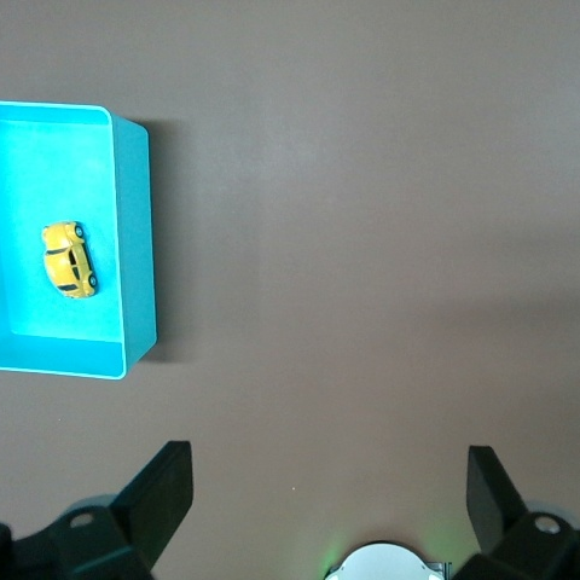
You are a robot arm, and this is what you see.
Operator: If this photo were cropped to just its left half, would most of the yellow beetle car survive the crop?
Robot: Yes
Operator: Of the two upright gridlines in a rule-of-thirds overlay, which one, right or left, is more distant from the yellow beetle car?
Robot: Right
